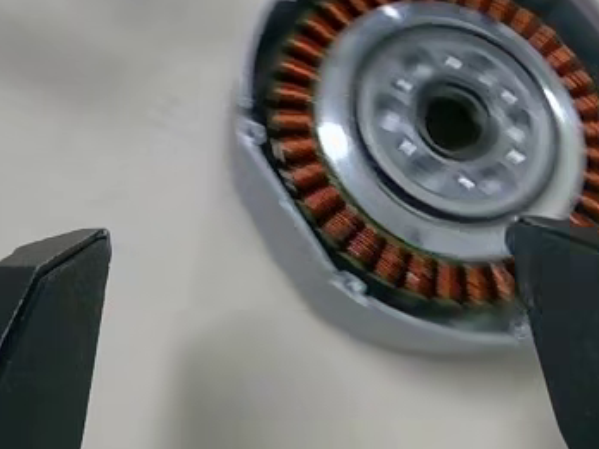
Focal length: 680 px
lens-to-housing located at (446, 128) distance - 147 mm
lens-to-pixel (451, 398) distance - 147 mm
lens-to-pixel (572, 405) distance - 92 mm
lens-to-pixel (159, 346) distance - 136 mm
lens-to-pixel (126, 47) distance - 153 mm
